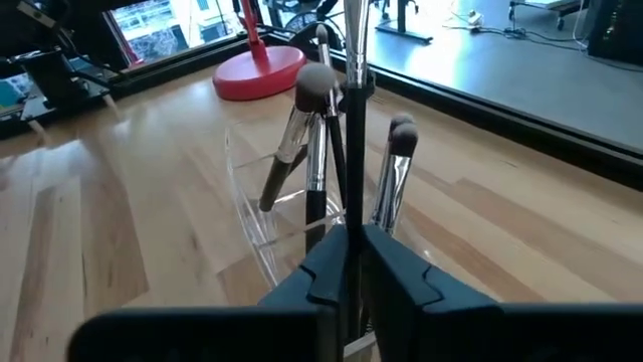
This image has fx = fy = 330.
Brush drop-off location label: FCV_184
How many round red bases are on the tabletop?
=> Just one.
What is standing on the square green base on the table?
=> The base on the table is round and red, not square and green, and a red post rises from it.
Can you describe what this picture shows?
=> A dark gripper reaches toward a clear holder of makeup brushes on a wooden tabletop, with a red stand and an office-like floor behind.
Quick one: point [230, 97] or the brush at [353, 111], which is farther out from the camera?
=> Point [230, 97].
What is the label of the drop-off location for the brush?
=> FCV_184
